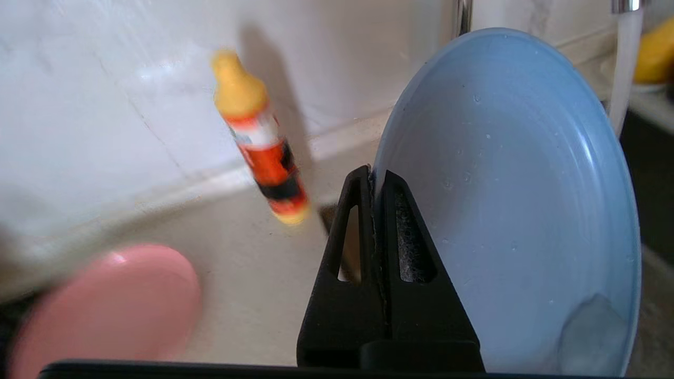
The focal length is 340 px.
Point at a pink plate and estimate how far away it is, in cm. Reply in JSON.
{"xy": [105, 305], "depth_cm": 44.6}
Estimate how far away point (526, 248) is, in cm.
20.3
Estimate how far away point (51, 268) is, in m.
0.53
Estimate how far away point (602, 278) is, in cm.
20.8
